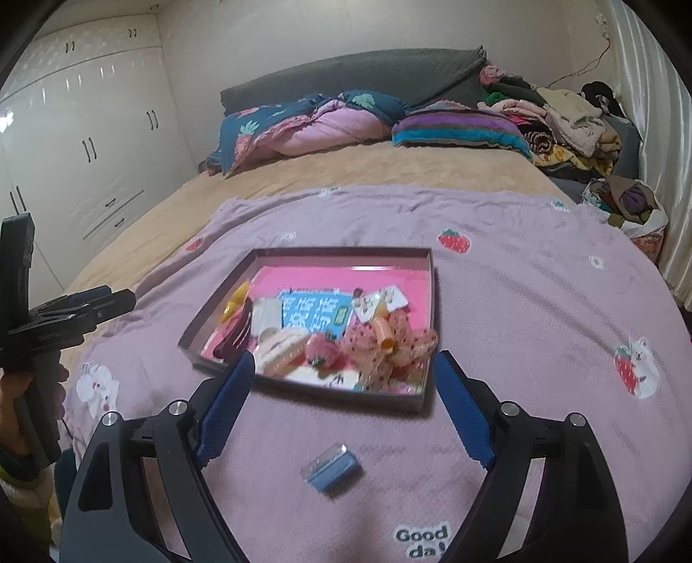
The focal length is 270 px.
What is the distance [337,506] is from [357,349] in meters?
0.16

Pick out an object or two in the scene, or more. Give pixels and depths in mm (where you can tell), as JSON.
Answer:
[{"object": "small blue case", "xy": [333, 468], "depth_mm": 176}, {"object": "earring card", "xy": [381, 301], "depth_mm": 312}, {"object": "orange spiral tie", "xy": [383, 329]}, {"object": "dotted bow", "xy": [381, 360], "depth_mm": 232}]

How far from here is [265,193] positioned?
2.678ft

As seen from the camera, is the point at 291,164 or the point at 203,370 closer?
the point at 203,370

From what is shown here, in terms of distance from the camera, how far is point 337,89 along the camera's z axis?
1.58 m

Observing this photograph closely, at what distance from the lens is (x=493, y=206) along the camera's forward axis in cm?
49.3

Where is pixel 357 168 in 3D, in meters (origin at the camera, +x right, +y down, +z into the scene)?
(0.045, -0.393, 0.843)

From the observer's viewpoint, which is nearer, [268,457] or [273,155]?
[268,457]

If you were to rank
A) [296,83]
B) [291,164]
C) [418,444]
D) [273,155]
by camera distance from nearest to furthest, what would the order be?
[418,444] → [291,164] → [273,155] → [296,83]

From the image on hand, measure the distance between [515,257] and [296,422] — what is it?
0.38m

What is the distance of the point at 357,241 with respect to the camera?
0.46m

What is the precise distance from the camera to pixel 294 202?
25.42 inches

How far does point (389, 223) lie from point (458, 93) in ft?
5.53

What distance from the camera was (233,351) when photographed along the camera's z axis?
0.30 meters

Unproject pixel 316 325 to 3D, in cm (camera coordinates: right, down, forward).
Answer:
(-3.4, 5.2, 33.4)

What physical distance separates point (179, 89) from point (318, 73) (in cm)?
161.5

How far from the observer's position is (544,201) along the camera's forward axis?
48.2cm

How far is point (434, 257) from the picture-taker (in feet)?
1.27
